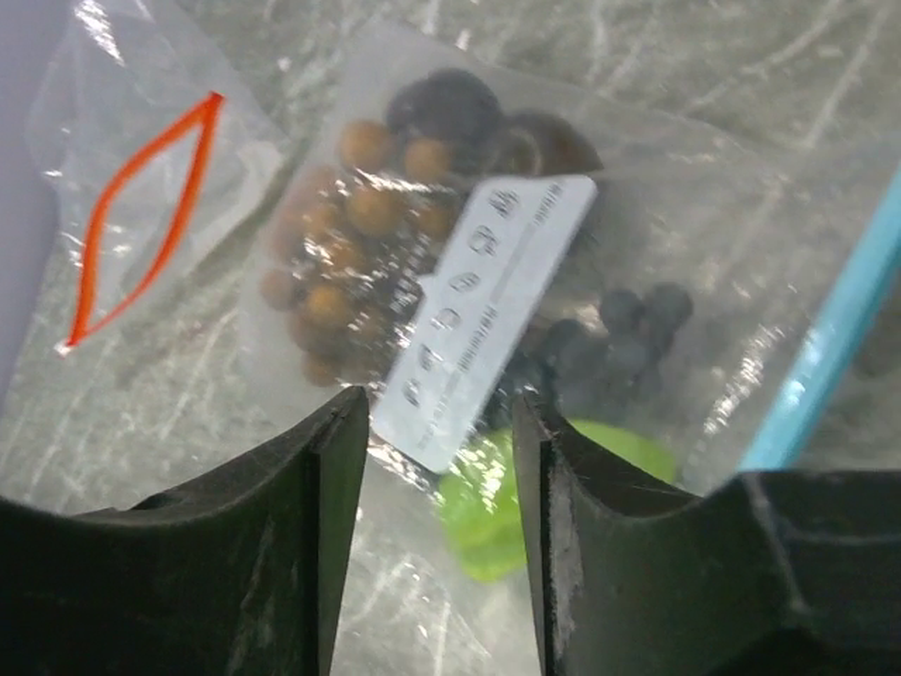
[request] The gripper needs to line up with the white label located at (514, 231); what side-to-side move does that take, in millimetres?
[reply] right by 22 millimetres
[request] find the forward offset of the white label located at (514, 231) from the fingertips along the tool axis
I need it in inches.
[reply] 3.0 inches
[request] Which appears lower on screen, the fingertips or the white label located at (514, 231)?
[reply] the fingertips
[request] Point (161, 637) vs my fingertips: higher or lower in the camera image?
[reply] lower
